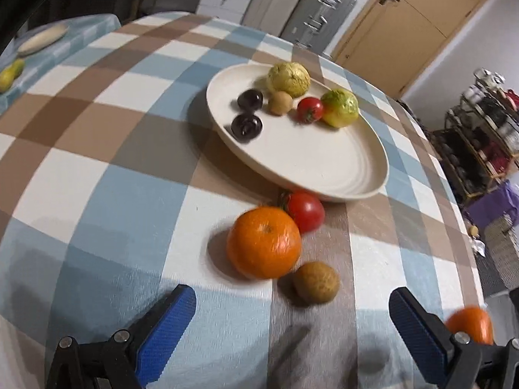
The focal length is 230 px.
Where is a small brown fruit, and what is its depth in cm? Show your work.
Location: (316, 282)
Endpoints: (292, 285), (340, 280)
Size in the image = √((340 − 292)² + (285 − 280)²) = 48 px
Real size ≈ 3.4 cm
Distance = focal length × real size ÷ size in the image = 230 × 3.4 ÷ 48 = 16.3 cm
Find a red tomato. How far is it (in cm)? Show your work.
Location: (305, 210)
Endpoints: (291, 191), (318, 228)
Size in the image = √((318 − 291)² + (228 − 191)²) = 46 px
Real size ≈ 3.6 cm
Distance = focal length × real size ÷ size in the image = 230 × 3.6 ÷ 46 = 18.0 cm
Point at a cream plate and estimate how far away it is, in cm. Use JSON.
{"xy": [317, 164], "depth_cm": 24.9}
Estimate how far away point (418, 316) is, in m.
0.083
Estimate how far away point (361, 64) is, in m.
2.293
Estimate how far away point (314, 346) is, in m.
0.154
